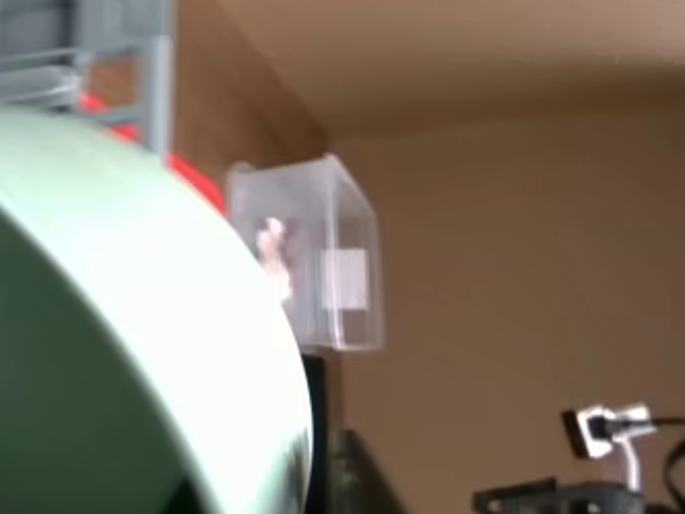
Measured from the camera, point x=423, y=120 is 1.095 m away.
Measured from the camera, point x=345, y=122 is 1.083 m away.
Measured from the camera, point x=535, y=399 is 1.081 m away.
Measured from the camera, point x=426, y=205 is 1.146 m away.
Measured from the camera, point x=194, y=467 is 0.068 m away.
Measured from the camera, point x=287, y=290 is 0.613 m away.
